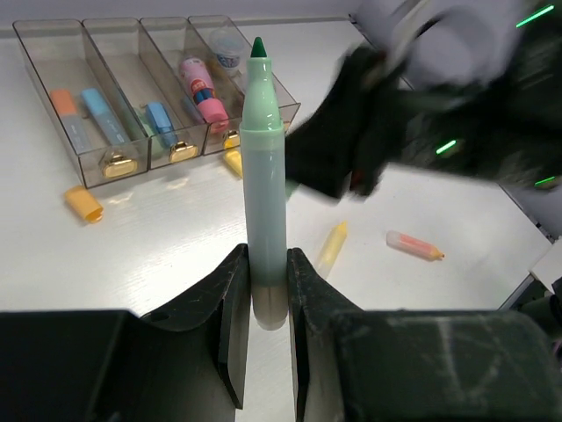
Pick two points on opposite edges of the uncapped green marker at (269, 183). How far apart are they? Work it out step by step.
Real size ~ 1.3 cm
Edges: (243, 184), (284, 183)
Size in pixels = sqrt((284 - 243)**2 + (184 - 183)**2) = 41 px
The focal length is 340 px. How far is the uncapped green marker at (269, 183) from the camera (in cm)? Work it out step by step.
Depth = focal length * real size / size in pixels = 340 * 1.3 / 41 = 10.8 cm
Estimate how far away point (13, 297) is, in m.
0.325
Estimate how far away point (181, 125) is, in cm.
49.5
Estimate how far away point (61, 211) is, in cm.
38.0
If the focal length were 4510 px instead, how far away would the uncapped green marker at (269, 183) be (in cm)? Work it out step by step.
Depth = focal length * real size / size in pixels = 4510 * 1.3 / 41 = 143.0 cm
